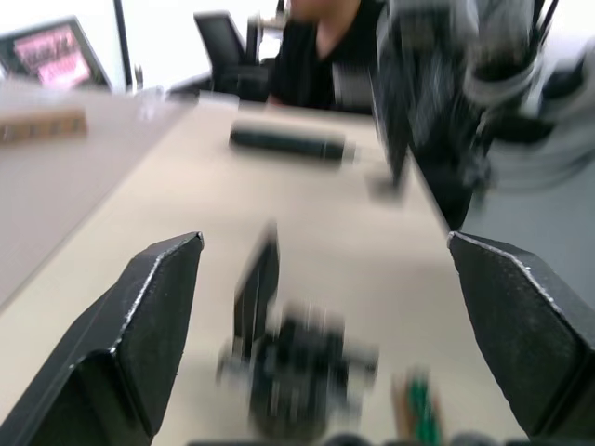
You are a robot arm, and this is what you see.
Prompt: Estimate how far from the lens the surface at (525, 271) is. Measure in cm.
Response: 7.0

Prompt: Estimate how far from the lens the surface at (135, 290) is. Measure in cm.
Response: 6.7

Prompt: Estimate how far from the lens the surface at (354, 154) is. Measure in cm.
Response: 58.0

Prompt: Estimate how far from the lens the surface at (532, 404) is. Measure in cm.
Response: 6.8

Prompt: Estimate how far from the lens the surface at (401, 39) is. Measure in cm.
Response: 22.1

Prompt: Estimate how far from the lens the surface at (535, 98) is. Measure in cm.
Response: 32.8

Prompt: Please tell me the depth of the surface at (320, 409) as seen from the camera. Measure in cm.
Response: 17.6

Prompt: Taking depth into account, what's the distance between the surface at (532, 404) and the surface at (525, 271), in cm?
Response: 2.5

